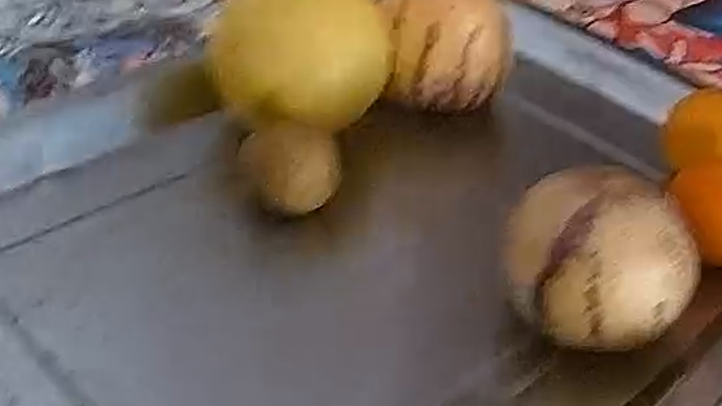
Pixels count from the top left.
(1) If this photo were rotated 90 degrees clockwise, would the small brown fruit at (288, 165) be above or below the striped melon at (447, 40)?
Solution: above
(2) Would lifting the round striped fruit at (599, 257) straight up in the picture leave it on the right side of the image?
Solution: yes
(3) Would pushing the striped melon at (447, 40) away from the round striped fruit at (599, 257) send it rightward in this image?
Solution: no
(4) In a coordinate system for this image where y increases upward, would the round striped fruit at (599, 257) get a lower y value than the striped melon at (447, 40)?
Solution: yes
